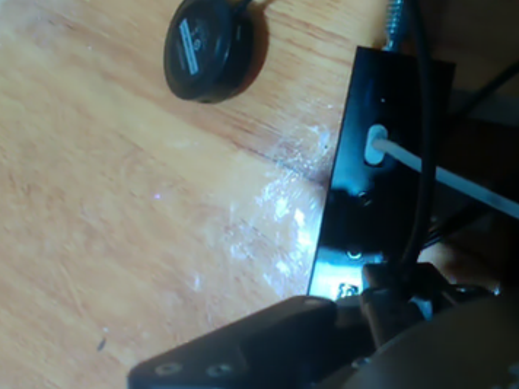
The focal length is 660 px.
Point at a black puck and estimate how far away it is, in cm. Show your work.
Location: (209, 41)
Edges: (167, 40), (252, 50)
Span in the image = √((252 - 167)² + (50 - 40)²) = 86 px
Physical span ≈ 4.7 cm
Distance = focal length × physical span / span in the image = 660 × 4.7 / 86 = 36.1 cm
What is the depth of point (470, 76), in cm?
35.0
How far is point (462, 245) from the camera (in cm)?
34.7
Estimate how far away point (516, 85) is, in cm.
34.4
